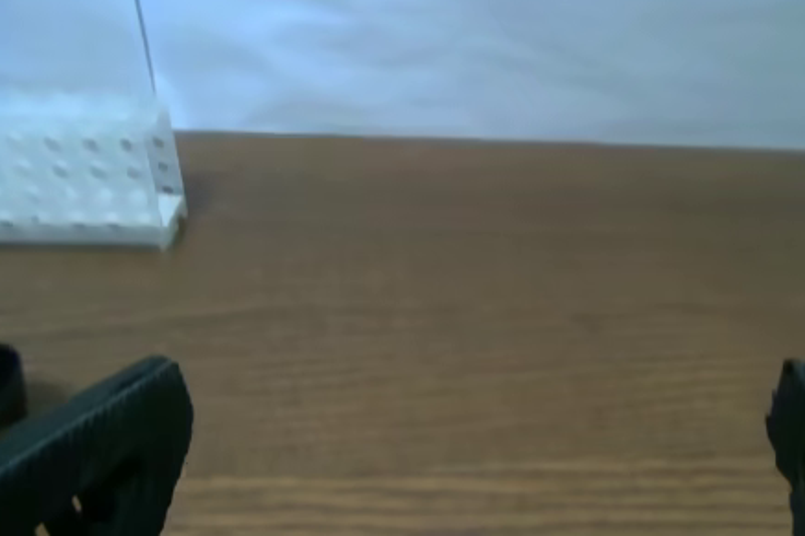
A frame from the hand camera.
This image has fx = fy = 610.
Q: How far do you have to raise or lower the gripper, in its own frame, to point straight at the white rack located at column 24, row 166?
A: It's 8.6 centimeters down in the gripper's frame.
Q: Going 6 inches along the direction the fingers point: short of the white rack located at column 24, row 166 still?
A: yes
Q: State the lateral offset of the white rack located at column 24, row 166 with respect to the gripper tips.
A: 30.0 centimeters left, roughly.
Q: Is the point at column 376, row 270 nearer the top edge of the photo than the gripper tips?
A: Yes.
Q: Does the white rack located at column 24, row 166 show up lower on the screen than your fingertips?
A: No.
